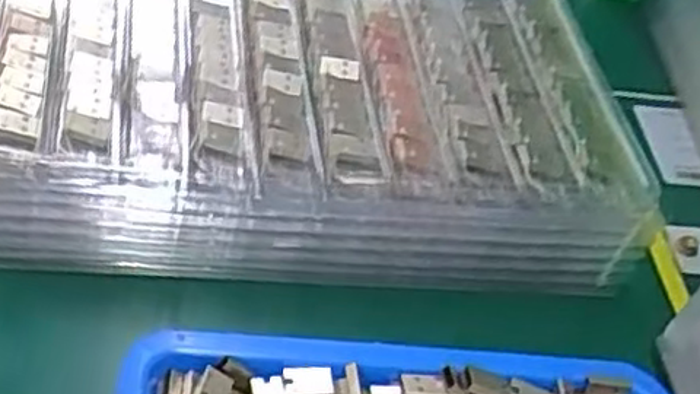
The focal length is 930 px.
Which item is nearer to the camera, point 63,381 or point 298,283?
point 63,381

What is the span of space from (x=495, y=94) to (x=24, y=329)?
233mm

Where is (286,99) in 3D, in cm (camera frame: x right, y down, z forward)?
(-2.8, -4.2, 40.8)

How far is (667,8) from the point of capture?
0.612m

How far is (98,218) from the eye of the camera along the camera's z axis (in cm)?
36.6

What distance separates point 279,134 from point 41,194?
101 millimetres

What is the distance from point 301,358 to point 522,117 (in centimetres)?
15.6

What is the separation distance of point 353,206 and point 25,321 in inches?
5.64

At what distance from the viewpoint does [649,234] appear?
1.351 feet

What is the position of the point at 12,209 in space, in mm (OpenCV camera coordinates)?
(-134, 5, 359)

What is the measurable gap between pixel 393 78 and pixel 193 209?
4.64 inches

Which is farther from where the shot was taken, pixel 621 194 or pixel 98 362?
pixel 621 194

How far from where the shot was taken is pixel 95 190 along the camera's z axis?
1.179 feet

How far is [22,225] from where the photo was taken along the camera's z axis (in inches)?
14.29

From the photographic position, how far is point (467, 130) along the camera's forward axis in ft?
1.366

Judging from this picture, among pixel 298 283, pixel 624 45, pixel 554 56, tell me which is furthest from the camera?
pixel 624 45

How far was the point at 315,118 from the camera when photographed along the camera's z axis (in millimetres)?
407

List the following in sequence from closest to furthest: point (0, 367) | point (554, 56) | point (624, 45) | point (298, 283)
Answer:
point (0, 367)
point (298, 283)
point (554, 56)
point (624, 45)

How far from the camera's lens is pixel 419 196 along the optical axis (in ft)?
1.275

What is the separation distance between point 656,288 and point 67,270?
26.0 centimetres

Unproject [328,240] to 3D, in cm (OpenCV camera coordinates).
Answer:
(-0.9, 1.8, 39.0)

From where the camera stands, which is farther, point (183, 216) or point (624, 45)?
point (624, 45)

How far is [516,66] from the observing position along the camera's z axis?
0.452 metres
